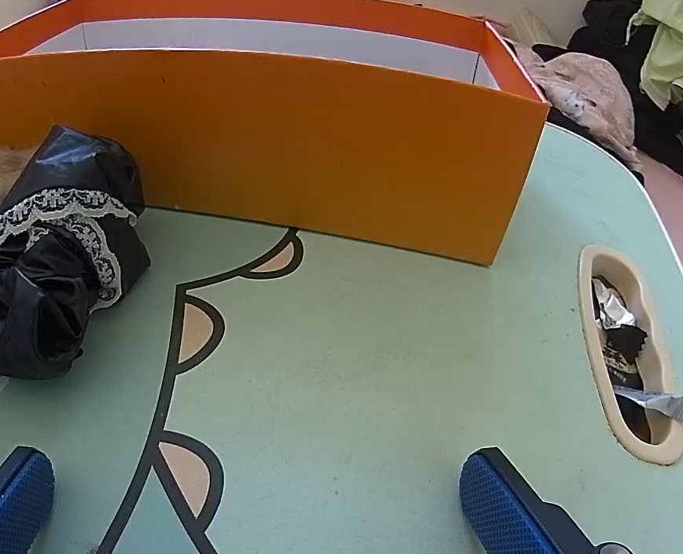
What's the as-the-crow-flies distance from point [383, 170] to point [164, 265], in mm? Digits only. 79
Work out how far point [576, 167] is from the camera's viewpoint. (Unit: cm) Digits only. 26.6
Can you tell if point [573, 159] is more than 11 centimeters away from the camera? yes
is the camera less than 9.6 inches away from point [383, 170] yes
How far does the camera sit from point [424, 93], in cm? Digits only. 12.9
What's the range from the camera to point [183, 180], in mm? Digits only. 166
